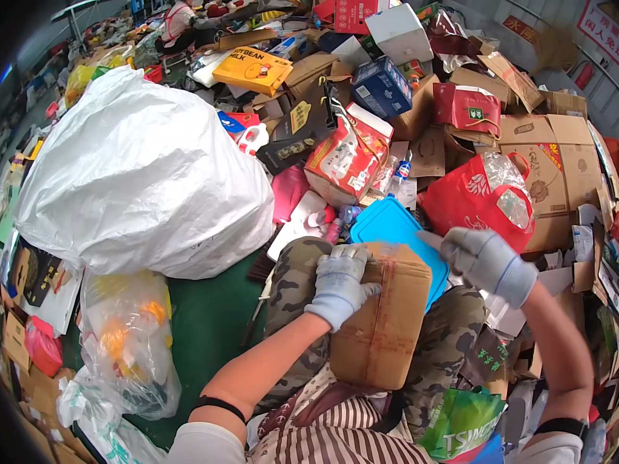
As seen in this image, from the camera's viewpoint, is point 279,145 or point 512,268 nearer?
point 512,268

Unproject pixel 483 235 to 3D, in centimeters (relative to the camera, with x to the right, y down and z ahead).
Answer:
(20.1, 0.3, 22.3)

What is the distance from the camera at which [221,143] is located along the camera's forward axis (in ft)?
1.73

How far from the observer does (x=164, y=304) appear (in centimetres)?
68.6

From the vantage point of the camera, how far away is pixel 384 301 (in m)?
0.40

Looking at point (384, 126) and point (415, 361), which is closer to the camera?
point (415, 361)

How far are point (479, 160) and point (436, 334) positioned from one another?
68.8cm

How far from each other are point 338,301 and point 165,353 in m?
0.64

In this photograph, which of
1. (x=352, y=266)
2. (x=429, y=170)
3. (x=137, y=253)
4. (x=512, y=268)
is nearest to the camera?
(x=512, y=268)

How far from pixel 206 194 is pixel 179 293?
1.834 feet

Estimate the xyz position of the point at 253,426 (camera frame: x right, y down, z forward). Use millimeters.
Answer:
(-115, 359, 324)

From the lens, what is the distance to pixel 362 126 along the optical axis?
2.776 feet

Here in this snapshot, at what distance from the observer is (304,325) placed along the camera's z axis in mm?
330

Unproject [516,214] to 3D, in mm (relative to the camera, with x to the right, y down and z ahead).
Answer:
(645, -58, 534)

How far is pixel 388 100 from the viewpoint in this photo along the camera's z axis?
0.86m

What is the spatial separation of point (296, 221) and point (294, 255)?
0.49 metres

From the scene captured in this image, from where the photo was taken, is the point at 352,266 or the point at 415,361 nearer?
the point at 352,266

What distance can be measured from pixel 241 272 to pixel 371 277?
1.995ft

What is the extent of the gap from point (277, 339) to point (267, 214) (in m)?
0.59

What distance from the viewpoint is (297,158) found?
884 mm

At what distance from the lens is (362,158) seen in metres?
0.83

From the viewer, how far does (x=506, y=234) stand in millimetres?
599

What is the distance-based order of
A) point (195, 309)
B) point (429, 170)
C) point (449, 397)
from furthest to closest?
point (429, 170)
point (195, 309)
point (449, 397)
